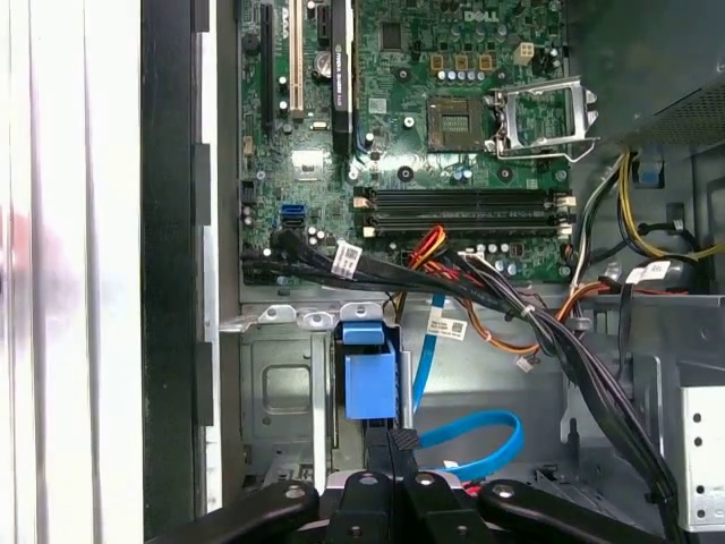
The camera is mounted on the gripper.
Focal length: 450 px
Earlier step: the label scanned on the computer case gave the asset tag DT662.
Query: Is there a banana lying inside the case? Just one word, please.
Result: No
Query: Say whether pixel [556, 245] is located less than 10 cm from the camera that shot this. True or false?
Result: False
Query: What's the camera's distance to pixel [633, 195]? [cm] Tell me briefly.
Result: About 35.1 cm from the camera.
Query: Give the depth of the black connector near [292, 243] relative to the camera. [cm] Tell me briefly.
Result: Looks like 27.5 cm.
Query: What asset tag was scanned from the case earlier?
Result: Asset tag DT662
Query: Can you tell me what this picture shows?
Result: A robot gripper reaches into an open desktop computer case with a green motherboard, bundled cables and blue plastic parts inside.
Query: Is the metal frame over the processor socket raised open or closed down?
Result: The metal frame is swung open, leaving the socket exposed.
